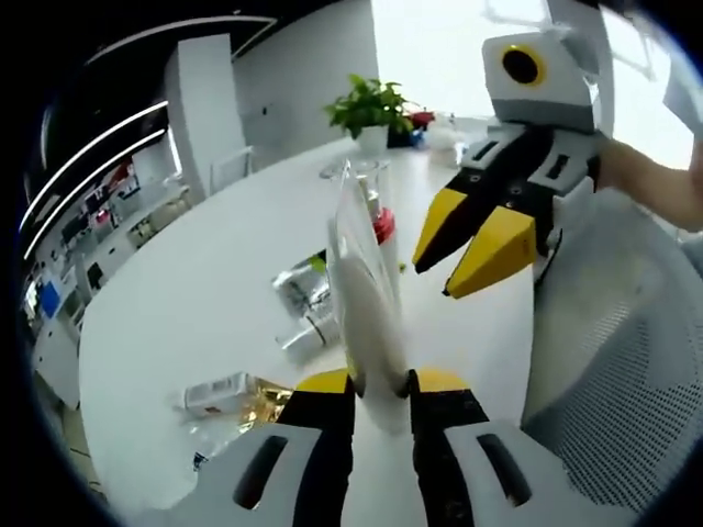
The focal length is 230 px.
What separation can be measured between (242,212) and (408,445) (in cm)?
65.7

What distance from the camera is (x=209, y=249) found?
42.6cm

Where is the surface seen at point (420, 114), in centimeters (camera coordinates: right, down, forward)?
(26.0, -88.7, 109.4)

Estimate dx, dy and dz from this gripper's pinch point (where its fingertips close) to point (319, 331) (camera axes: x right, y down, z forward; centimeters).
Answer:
(-5.0, 0.8, 8.8)

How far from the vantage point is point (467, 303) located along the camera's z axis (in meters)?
0.249

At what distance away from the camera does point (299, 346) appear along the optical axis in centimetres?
20.7

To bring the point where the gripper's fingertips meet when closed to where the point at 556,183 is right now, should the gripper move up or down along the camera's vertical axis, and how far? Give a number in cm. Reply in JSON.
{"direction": "up", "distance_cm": 9.2}

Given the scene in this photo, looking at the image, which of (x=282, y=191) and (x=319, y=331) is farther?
(x=282, y=191)

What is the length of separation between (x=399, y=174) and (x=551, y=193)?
0.617m

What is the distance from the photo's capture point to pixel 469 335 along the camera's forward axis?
21.7 cm

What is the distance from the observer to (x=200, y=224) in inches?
22.54

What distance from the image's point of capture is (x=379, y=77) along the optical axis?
1.646m

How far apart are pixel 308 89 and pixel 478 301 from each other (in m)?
2.730

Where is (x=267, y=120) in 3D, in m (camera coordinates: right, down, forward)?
(-1.352, -1.891, 2.253)

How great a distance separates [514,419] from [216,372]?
12.04 inches

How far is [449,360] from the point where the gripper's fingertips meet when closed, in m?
0.111

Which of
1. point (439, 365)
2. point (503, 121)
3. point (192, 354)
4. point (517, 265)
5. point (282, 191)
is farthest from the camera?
point (282, 191)

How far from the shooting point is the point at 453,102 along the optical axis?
1599mm

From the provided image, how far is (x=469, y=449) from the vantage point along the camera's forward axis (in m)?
0.047

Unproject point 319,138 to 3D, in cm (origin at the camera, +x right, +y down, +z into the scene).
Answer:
(-62.3, -147.4, 226.0)

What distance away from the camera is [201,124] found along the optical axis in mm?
1512

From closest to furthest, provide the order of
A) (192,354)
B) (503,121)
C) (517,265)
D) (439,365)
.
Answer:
(517,265) < (503,121) < (439,365) < (192,354)

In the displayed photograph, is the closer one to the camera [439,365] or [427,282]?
[439,365]

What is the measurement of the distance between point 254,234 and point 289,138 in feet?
8.392

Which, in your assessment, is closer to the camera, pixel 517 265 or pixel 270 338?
pixel 517 265

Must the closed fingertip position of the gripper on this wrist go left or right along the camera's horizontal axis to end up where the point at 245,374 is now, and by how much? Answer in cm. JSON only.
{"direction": "left", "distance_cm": 11.5}

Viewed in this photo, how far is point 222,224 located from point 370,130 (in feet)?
2.154
